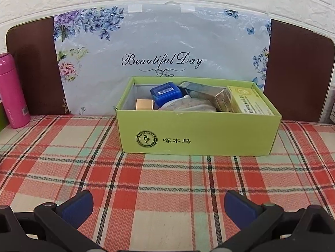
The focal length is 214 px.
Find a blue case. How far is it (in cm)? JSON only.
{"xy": [165, 93], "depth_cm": 40.7}
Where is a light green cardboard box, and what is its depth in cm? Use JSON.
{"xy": [198, 131], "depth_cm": 33.9}
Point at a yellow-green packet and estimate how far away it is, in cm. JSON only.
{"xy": [245, 101], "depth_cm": 36.5}
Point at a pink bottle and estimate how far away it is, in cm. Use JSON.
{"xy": [10, 90], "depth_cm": 41.9}
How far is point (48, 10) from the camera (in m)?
0.39
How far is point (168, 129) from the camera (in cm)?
34.1
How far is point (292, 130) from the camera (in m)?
0.43
